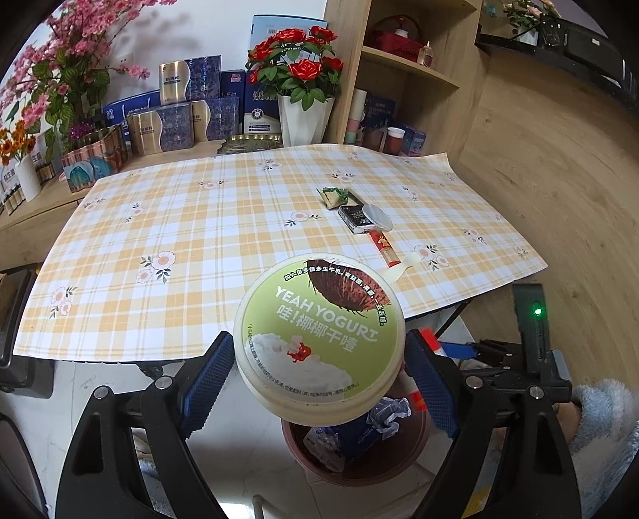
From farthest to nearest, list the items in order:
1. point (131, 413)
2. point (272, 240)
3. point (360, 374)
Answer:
point (272, 240), point (360, 374), point (131, 413)

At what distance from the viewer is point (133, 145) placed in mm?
615

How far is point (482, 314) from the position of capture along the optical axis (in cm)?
81.8

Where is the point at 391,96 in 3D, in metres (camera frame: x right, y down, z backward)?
(0.339, -0.773, -0.894)

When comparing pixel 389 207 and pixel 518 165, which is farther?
pixel 518 165

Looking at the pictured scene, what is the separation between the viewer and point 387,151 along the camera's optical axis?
0.817 m

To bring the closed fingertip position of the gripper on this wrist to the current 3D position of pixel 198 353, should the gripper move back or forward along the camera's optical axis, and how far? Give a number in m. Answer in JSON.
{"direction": "forward", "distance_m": 0.101}

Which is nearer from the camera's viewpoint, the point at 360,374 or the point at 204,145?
the point at 360,374

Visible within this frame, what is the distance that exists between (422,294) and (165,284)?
0.364 meters

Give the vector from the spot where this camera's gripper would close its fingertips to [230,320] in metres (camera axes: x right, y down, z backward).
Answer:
(-0.101, 0.029, -0.136)

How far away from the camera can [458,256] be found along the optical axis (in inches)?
16.59

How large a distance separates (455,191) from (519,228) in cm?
27.7

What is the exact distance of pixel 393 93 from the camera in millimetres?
882

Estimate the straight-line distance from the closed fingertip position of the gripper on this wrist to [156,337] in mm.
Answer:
217

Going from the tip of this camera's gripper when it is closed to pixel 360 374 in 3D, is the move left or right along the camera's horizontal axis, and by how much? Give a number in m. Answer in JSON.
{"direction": "right", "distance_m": 0.018}

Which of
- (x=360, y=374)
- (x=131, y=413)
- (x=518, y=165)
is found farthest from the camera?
(x=518, y=165)

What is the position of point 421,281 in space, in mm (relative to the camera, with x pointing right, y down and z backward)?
(160, 25, -357)

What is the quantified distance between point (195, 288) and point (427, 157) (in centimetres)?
90.6

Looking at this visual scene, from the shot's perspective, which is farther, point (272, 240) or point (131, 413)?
point (272, 240)

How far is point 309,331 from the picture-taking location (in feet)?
0.341

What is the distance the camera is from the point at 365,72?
2.593ft

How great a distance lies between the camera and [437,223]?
491 mm

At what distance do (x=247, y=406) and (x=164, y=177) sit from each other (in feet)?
2.148

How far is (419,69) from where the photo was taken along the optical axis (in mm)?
540

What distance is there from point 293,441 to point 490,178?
3.217 ft

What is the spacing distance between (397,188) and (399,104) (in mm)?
689

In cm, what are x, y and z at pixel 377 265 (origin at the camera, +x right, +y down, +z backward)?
(9.0, 0.0, -36.6)
